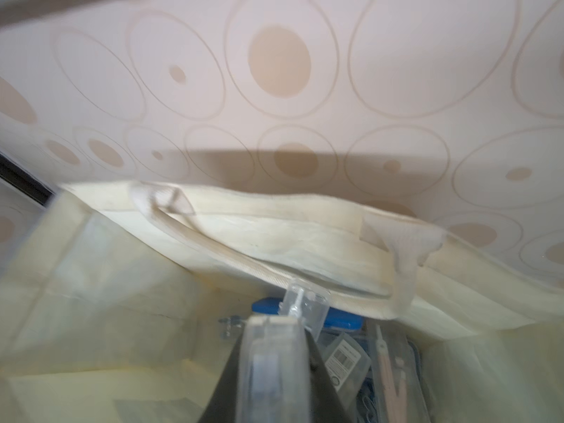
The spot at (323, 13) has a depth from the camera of 17.3 centimetres.
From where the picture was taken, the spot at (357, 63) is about 19.4 centimetres away.
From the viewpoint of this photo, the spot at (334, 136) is 25.5 centimetres away.
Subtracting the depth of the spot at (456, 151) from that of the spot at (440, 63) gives -5.4 centimetres.
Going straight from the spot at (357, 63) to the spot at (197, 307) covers 35.8 centimetres.
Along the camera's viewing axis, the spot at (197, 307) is 36.2 centimetres out.
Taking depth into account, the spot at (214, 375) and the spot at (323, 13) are 42.3 centimetres apart.
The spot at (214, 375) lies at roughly 34.9 centimetres from the camera.
